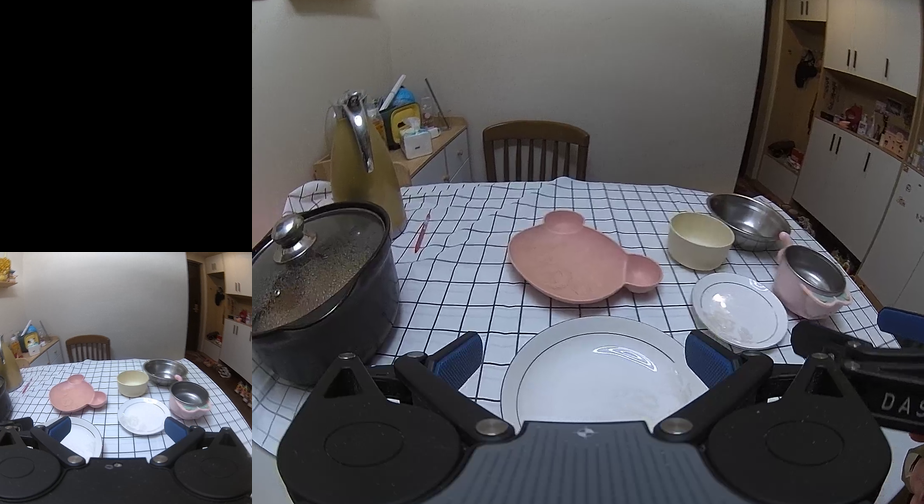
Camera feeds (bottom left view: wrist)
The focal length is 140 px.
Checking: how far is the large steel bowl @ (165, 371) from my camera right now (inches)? 24.9 in
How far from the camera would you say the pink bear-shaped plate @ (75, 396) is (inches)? 19.9 in
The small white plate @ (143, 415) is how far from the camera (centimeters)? 41.0 cm
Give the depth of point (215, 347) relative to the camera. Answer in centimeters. 240.1 cm
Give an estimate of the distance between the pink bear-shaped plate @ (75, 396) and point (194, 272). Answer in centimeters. 333.3 cm
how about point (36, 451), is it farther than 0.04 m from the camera yes
